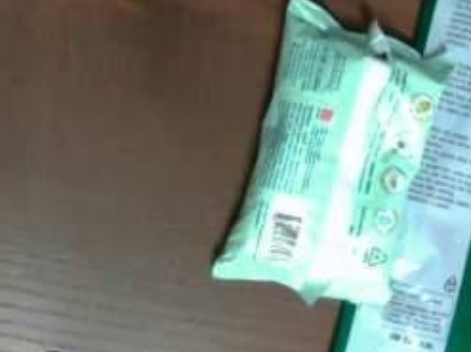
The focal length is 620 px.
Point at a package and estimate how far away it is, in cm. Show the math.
Location: (317, 229)
Edge pixels: (299, 290), (374, 23)
Apparent size = √((374 - 299)² + (290 - 23)²) = 277 px
Real size ≈ 12.8 cm
Distance = focal length · real size / apparent size = 620 · 12.8 / 277 = 28.6 cm
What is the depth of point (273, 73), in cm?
29.4
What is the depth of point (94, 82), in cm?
27.6
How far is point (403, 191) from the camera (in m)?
0.286
